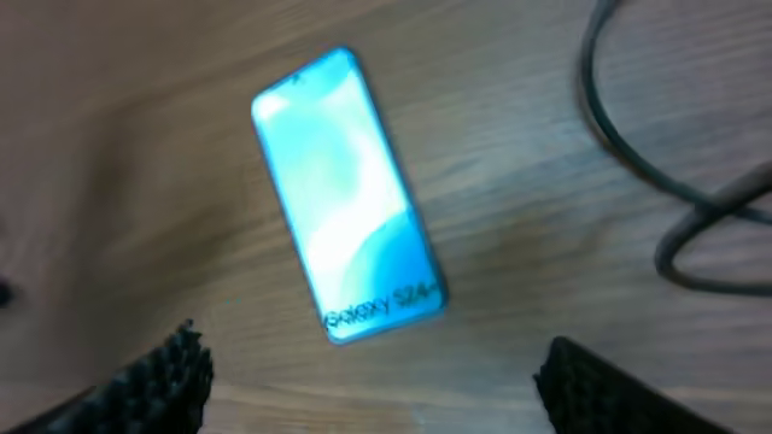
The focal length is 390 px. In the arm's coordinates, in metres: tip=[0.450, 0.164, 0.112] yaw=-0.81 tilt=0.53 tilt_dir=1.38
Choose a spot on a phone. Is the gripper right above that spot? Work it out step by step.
Phone: pixel (374, 276)
Where the gripper would land: (455, 280)
Error right in the image ≈ -0.043 m
Error up in the image ≈ 0.000 m
Image right, in the arm's axes = (cos(yaw), sin(yaw)) = (cos(-0.81), sin(-0.81)) = (0.689, -0.724)
Image up, in the arm's axes = (-sin(yaw), cos(yaw)) = (0.724, 0.689)
Move = error right × image right + error up × image up = -0.043 × (0.689, -0.724) + 0.000 × (0.724, 0.689) = (-0.030, 0.031) m
New position = tip + move = (0.450, 0.164) + (-0.030, 0.031) = (0.420, 0.195) m
Length of the move = √((-0.030)² + 0.031²) = 0.043 m
Lined up (within 0.02 m)? 0.043 ≥ 0.02, so no
